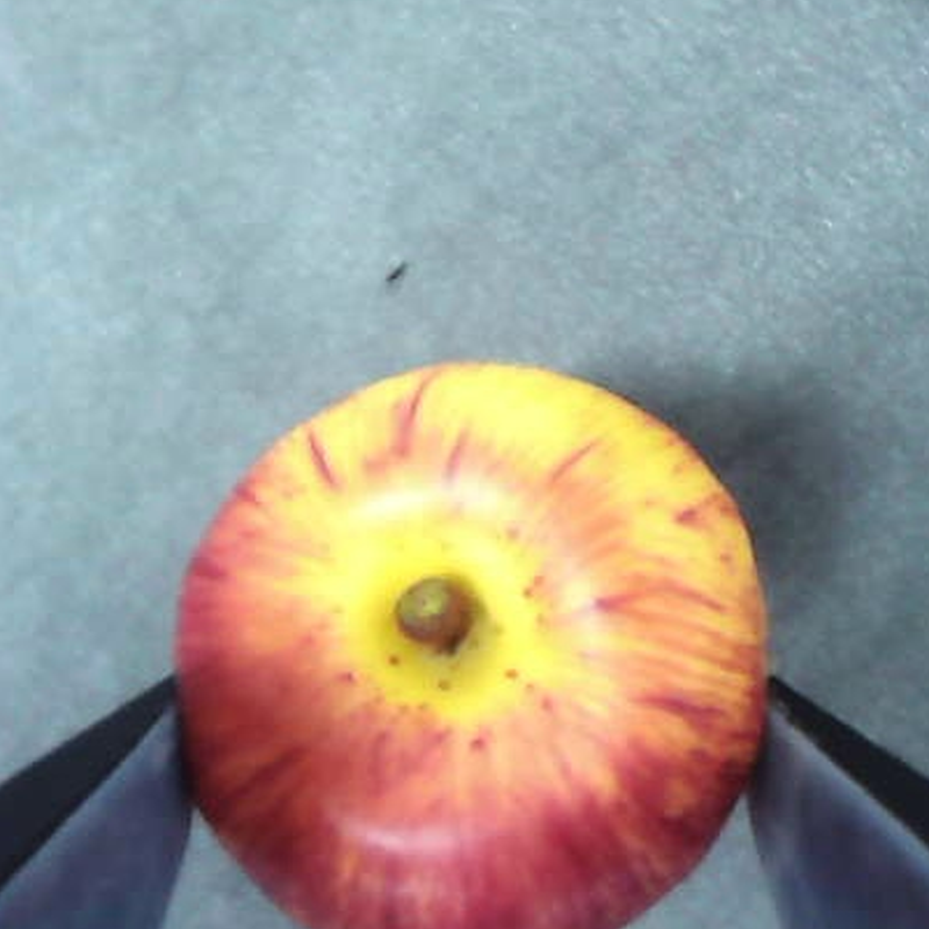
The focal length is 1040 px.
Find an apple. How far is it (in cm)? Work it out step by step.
Pixel: (472, 618)
Opposite edges: (175, 664), (765, 664)
Size in the image = 765 - 175 = 590 px
Physical size ≈ 6.4 cm
Distance = focal length × physical size / size in the image = 1040 × 6.4 / 590 = 11.3 cm
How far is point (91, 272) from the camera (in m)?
0.184
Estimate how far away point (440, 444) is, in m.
0.112
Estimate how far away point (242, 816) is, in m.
0.109
